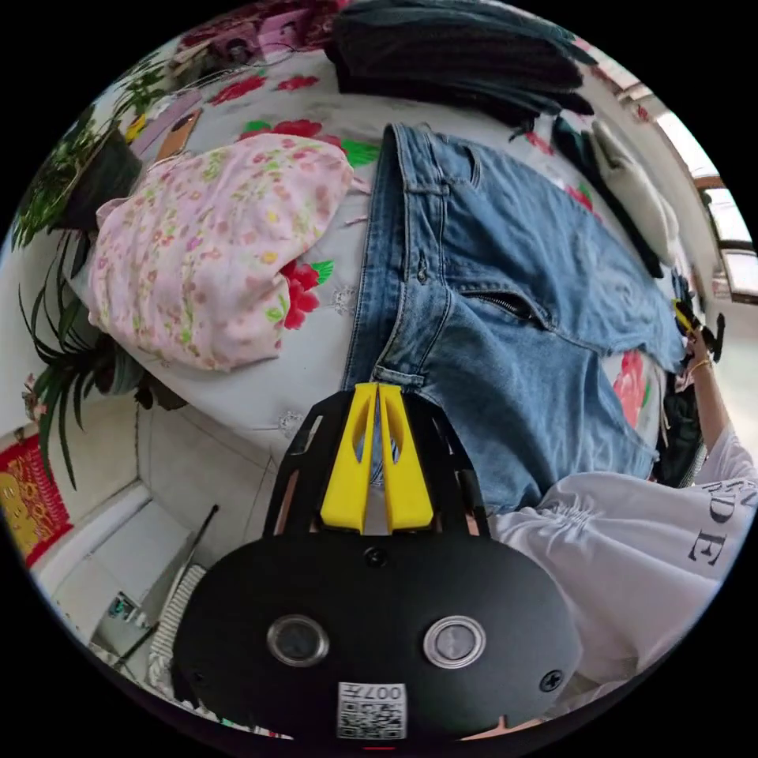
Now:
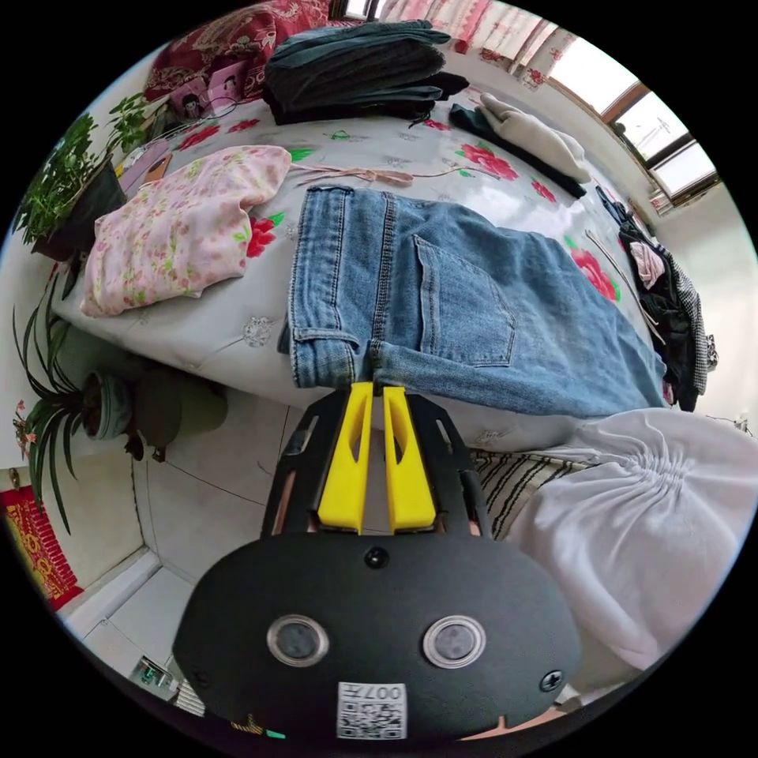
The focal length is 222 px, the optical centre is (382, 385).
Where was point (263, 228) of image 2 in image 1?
[304, 282]
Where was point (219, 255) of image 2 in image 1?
[250, 341]
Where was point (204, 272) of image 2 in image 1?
[232, 357]
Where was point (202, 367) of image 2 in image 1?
[234, 431]
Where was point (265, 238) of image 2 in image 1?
[307, 300]
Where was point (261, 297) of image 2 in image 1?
[299, 390]
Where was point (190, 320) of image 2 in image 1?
[219, 388]
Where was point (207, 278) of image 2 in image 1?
[236, 361]
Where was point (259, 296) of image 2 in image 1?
[297, 388]
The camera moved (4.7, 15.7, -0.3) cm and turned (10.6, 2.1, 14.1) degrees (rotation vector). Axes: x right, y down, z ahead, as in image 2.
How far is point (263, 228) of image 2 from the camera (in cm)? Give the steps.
Same point in image 1: (304, 282)
Lens distortion: too large to triangulate
Depth by eye ≈ 21.7 cm
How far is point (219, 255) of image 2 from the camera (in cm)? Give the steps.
Same point in image 1: (250, 341)
Lens distortion: too large to triangulate
Depth by eye ≈ 17.0 cm
